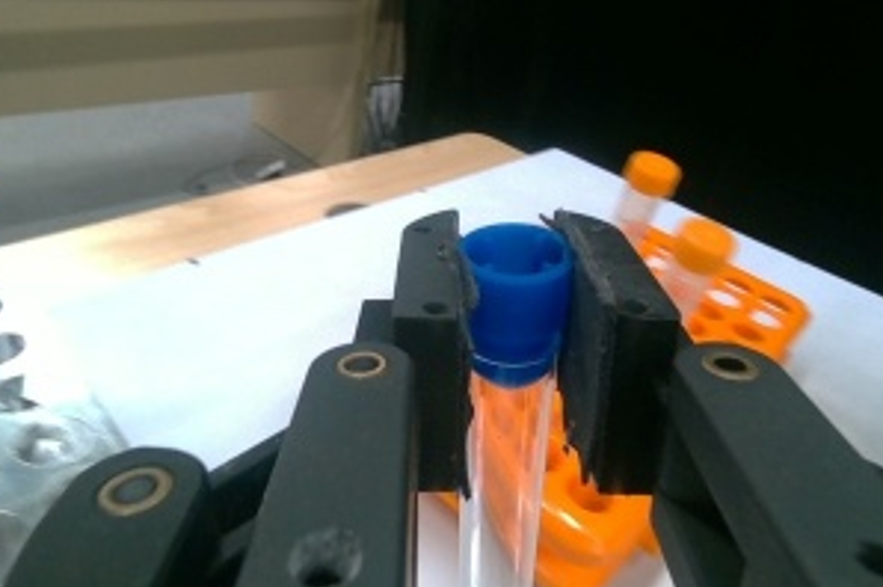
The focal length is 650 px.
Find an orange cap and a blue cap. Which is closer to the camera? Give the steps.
Orange cap: at (706, 241), depth ≈ 22.7 cm
Blue cap: at (517, 253), depth ≈ 10.7 cm
Comparison: 10.7 < 22.7
Closer: blue cap
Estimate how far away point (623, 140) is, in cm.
129.2
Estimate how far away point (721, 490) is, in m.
0.060
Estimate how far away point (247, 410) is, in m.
0.296
